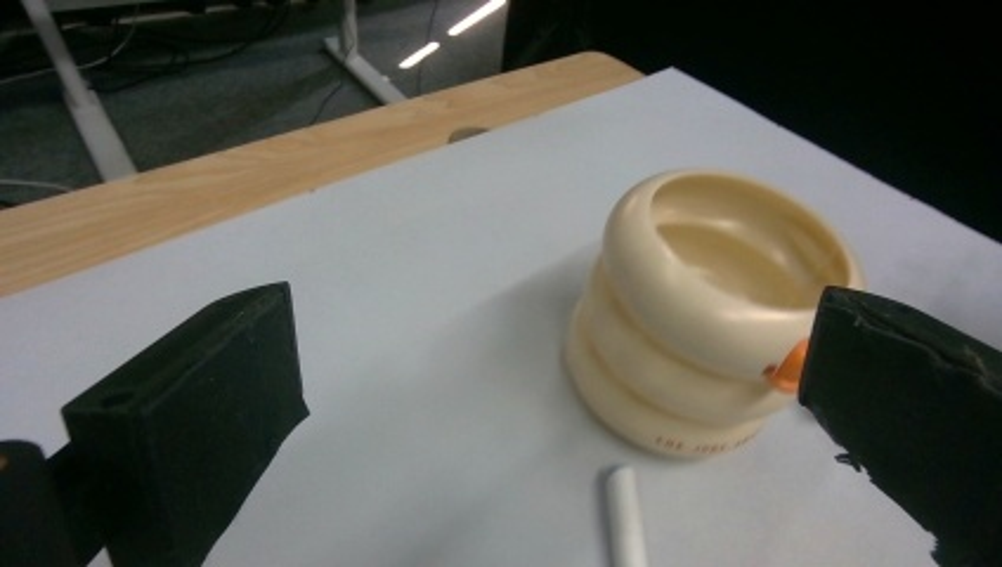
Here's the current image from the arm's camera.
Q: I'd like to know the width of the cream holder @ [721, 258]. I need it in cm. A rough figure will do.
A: about 7 centimeters
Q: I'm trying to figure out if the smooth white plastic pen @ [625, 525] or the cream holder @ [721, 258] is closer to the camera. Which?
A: the smooth white plastic pen
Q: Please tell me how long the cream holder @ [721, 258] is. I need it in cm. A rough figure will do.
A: about 13 centimeters
